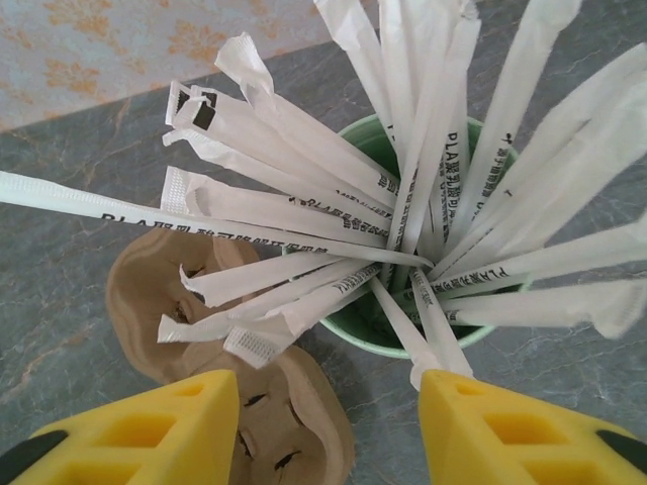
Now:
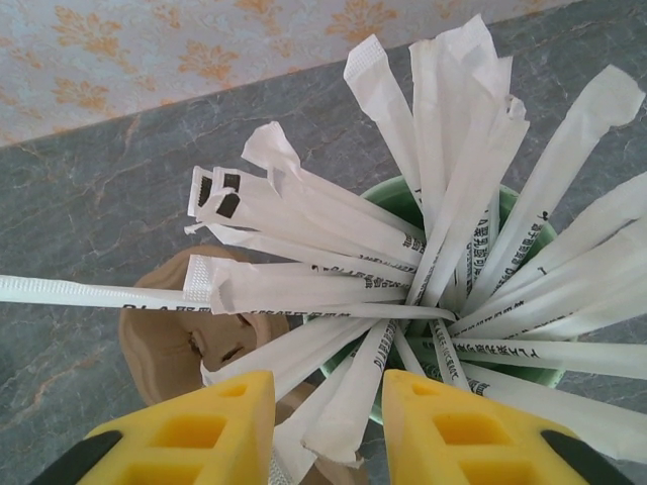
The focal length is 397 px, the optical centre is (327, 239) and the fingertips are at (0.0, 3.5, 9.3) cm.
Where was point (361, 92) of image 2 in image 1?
[331, 19]
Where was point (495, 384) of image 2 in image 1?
[469, 307]
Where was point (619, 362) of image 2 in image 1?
[581, 255]
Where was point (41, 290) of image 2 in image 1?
[26, 188]
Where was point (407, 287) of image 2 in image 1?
[386, 234]
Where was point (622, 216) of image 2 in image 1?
[575, 119]
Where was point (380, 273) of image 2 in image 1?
[358, 213]
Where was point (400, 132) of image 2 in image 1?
[370, 63]
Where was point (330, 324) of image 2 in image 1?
[307, 258]
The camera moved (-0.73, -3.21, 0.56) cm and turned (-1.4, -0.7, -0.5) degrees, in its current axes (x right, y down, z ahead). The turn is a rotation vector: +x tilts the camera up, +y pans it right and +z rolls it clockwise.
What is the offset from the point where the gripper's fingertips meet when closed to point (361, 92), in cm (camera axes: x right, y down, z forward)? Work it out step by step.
In image 1: (331, 19)
Lens distortion: small
Corrected for the turn = (331, 19) rotated by (1.4, 0.7, 0.5) degrees = (338, 6)
Shift in y = 6 − 92 = -86 px
Pixels from centre = 6 − 239 = -233 px
Depth = (focal length × move down − pixels from centre × move ahead) / shift = (397 × (-3.21) − (-233) × 0.56) / (-86) = (-1274.37 − (-130.48)) / (-86) = -1143.89 / (-86) = 13.3 cm
Right of the camera = (x − centre x) × depth / focal length = (361 − 327) × 13.3 / 397 = 1.1 cm
Down from the camera = (y − centre y) × depth / focal length = (92 − 239) × 13.3 / 397 = -4.9 cm
From the fingertips = (right, down, depth) − fingertips = (1.1, -4.9, 13.3) − (0.0, 3.5, 9.3) = (1.1, -8.4, 4.0) cm
Between the fingers? no
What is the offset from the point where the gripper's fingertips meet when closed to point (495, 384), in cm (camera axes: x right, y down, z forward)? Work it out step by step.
In image 1: (469, 307)
Lens distortion: small
Corrected for the turn = (469, 307) rotated by (1.4, 0.7, 0.5) degrees = (473, 299)
Shift in y = 299 − 384 = -85 px
Pixels from centre = 299 − 239 = 60 px
Depth = (focal length × move down − pixels from centre × move ahead) / shift = (397 × (-3.21) − 60 × 0.56) / (-85) = (-1274.37 − 33.6) / (-85) = -1307.97 / (-85) = 15.4 cm
Right of the camera ≈ 6.6 cm
Down from the camera ≈ 5.7 cm
From the fingertips = (right, down, depth) − fingertips = (6.6, 5.7, 15.4) − (0.0, 3.5, 9.3) = (6.6, 2.2, 6.1) cm
Between the fingers? no
